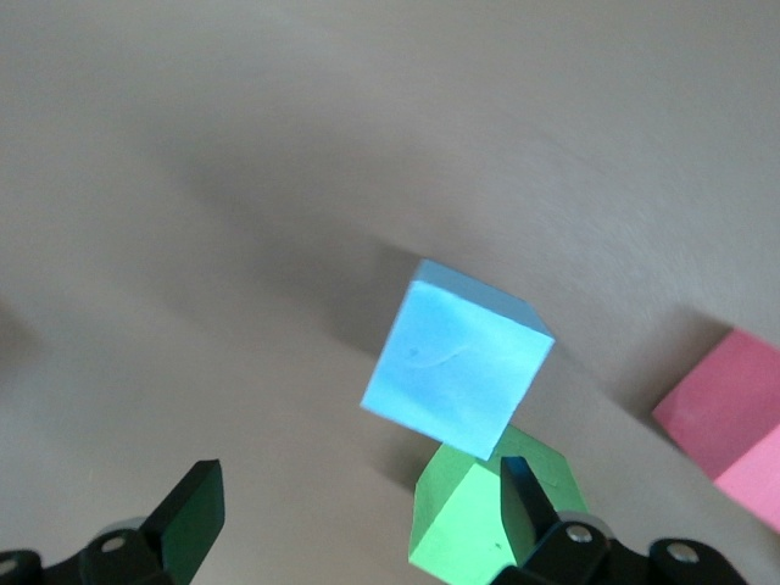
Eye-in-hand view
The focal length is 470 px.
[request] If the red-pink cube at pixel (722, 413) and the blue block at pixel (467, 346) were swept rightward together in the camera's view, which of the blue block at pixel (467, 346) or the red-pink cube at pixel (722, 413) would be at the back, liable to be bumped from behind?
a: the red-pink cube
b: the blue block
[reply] b
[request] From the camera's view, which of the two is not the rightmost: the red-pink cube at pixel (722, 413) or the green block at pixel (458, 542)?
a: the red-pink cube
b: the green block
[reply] b
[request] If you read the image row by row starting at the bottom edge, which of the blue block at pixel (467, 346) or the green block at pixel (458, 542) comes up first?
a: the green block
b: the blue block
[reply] a
